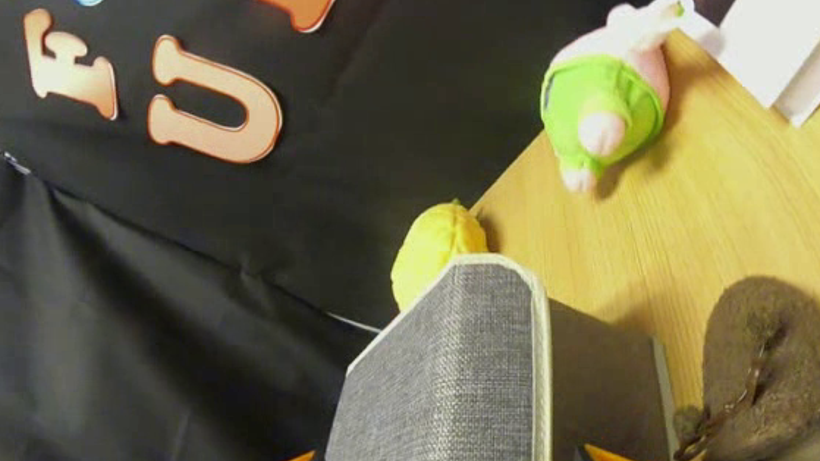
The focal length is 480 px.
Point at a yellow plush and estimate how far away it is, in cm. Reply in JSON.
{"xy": [437, 247], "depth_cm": 58.7}
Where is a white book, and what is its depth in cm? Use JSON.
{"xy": [791, 12], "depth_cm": 23.3}
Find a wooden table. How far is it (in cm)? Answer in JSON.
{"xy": [819, 179], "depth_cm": 23.7}
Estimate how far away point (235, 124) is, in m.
0.815
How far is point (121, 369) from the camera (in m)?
0.870
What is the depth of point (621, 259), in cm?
40.1
